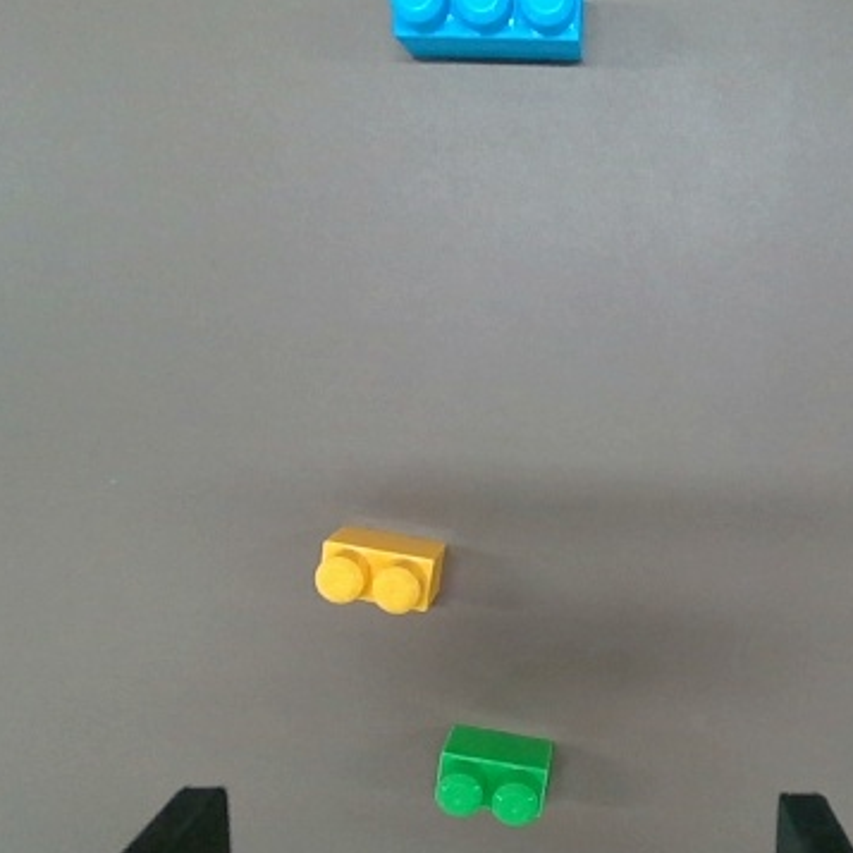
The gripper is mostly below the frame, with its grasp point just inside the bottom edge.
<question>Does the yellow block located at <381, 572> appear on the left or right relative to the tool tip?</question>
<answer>left</answer>
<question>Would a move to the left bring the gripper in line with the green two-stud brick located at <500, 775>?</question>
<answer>Yep</answer>
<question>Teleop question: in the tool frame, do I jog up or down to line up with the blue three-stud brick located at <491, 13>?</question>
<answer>up</answer>
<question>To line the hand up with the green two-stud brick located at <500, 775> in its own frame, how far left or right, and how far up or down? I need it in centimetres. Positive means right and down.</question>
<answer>(-2.8, 14.8)</answer>
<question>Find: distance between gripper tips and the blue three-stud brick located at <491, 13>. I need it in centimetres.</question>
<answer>40.1</answer>
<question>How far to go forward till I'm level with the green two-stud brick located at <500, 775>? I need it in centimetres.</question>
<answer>35.1</answer>
